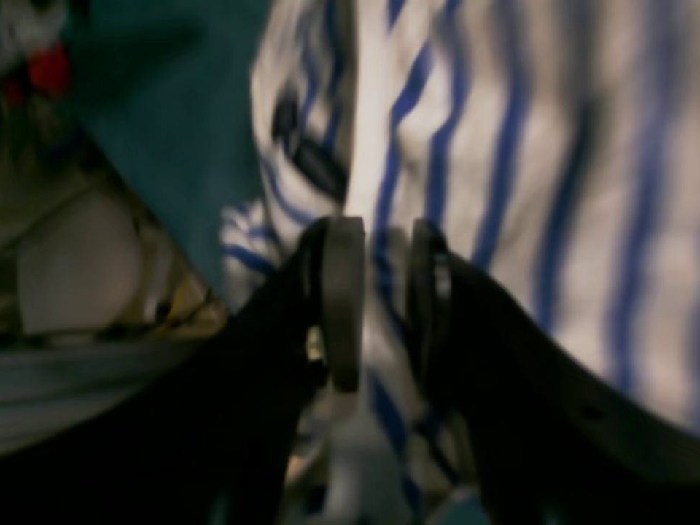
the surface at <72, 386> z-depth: 26.4 cm
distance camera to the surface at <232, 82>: 27.9 cm
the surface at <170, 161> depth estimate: 30.9 cm
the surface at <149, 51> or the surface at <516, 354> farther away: the surface at <149, 51>
